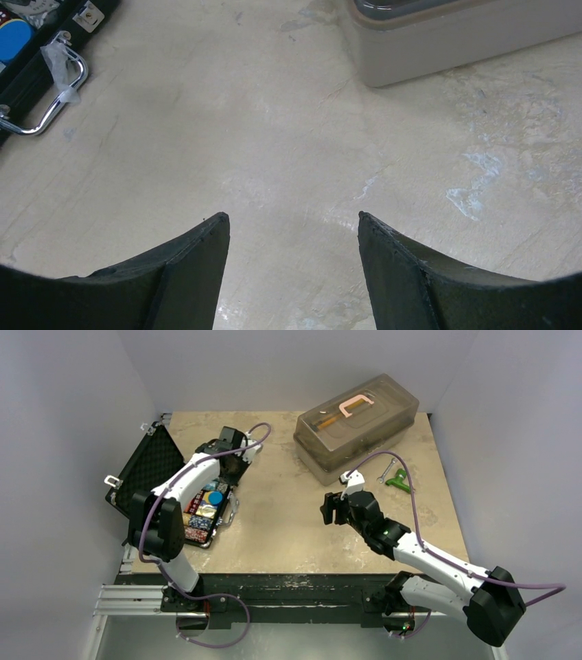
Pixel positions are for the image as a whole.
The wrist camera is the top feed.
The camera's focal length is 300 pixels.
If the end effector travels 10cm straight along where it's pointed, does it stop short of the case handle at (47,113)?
yes

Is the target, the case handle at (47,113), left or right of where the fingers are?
left

